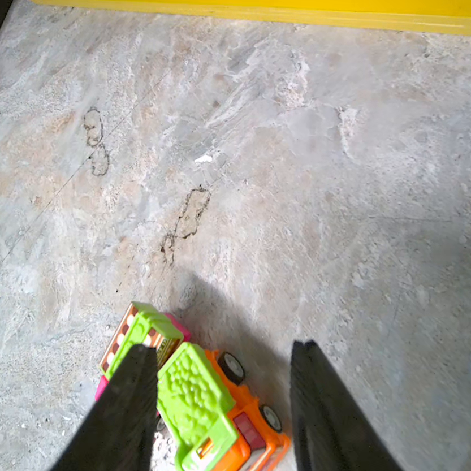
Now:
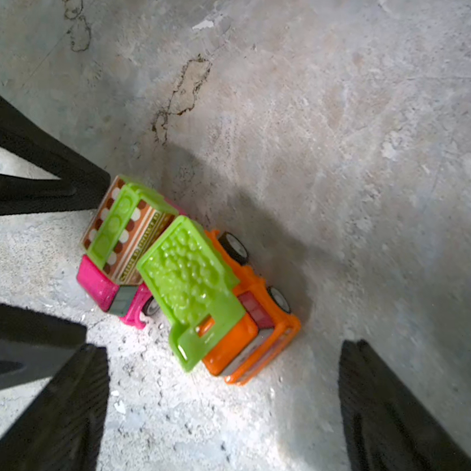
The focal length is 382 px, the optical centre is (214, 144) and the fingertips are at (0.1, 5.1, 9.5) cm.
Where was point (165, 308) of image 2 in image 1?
[172, 429]
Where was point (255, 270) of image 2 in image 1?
[250, 389]
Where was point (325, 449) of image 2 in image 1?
out of view
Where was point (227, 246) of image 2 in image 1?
[225, 367]
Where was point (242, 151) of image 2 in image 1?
[237, 274]
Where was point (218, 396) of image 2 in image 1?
out of view
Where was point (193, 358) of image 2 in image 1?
out of view
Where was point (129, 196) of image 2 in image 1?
[141, 324]
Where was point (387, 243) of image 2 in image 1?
[360, 364]
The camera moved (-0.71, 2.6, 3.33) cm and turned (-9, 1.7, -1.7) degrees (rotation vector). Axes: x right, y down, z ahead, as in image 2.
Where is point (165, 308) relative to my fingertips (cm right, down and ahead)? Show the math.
Match in image 1: (172, 429)
Lens distortion: small, but non-square pixels can throw off triangulation
Estimated depth ≈ 12.5 cm
Right of the camera ≈ -1.6 cm
Down from the camera ≈ 5.0 cm
From the fingertips = (right, down, depth) − fingertips = (-1.6, 5.0, 12.5) − (0.1, 5.1, 9.5) = (-1.7, -0.1, 3.0) cm
If I closed now, would that point be between the fingertips? no
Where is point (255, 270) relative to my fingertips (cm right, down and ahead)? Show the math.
Match in image 1: (250, 389)
Lens distortion: small, but non-square pixels can throw off triangulation
Estimated depth ≈ 14.1 cm
Right of the camera ≈ 1.5 cm
Down from the camera ≈ 4.4 cm
From the fingertips = (right, down, depth) − fingertips = (1.5, 4.4, 14.1) − (0.1, 5.1, 9.5) = (1.4, -0.7, 4.6) cm
If I closed now, would that point be between the fingertips? no
